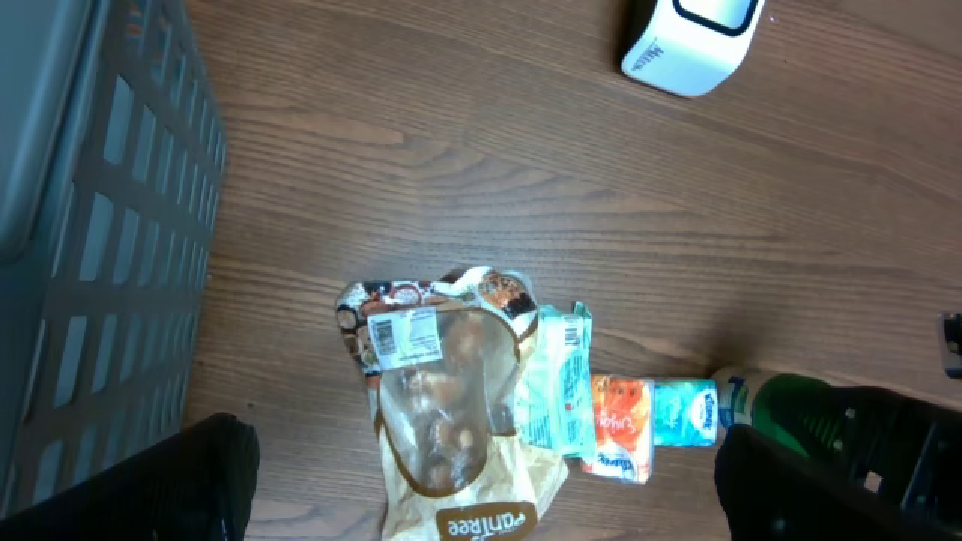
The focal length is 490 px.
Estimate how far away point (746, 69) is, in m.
0.474
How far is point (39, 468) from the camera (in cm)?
13.3
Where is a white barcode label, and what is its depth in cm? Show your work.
Position in the image: (406, 340)
Opposite edges: (372, 343), (437, 332)
Apparent size = sqrt((437 - 372)^2 + (343 - 332)^2) = 66 px
Real size ≈ 4.8 cm
Depth = focal length * real size / apparent size = 490 * 4.8 / 66 = 35.6 cm
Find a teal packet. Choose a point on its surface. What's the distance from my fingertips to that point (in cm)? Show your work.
Where the fingertips would meet: pixel (478, 444), depth ≈ 9.5 cm
Teal packet: pixel (686, 397), depth ≈ 40.0 cm
Forward = object depth - fingertip depth = 40.0 - 9.5 = 30.5 cm
Right of the fingertips ≈ 16.8 cm
Down from the fingertips ≈ 7.0 cm
Distance = sqrt(forward^2 + right^2 + down^2) = sqrt(30.5^2 + 16.8^2 + 7.0^2) = 35.5 cm
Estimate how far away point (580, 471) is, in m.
0.401
